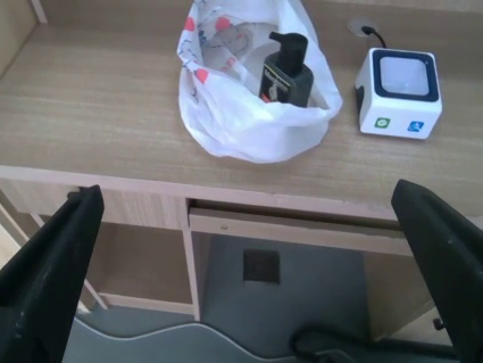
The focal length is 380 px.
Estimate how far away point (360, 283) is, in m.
1.151
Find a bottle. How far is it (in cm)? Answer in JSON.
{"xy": [288, 79], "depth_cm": 44.9}
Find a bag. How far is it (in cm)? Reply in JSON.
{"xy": [246, 129], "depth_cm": 43.4}
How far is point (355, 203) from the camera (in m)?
0.469
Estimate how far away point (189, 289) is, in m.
1.005
